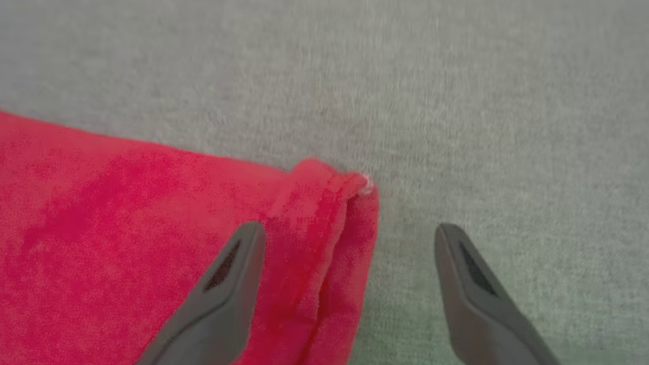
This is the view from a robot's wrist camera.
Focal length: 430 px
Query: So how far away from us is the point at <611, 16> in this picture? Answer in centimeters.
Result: About 20.0 cm.
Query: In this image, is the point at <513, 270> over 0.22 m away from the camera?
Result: No.
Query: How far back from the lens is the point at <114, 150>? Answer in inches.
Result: About 6.0 in.
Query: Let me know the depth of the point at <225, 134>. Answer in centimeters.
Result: About 16.6 cm.
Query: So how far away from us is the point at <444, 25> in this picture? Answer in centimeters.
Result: About 19.5 cm.
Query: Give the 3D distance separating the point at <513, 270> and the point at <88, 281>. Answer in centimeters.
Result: About 13.4 cm.
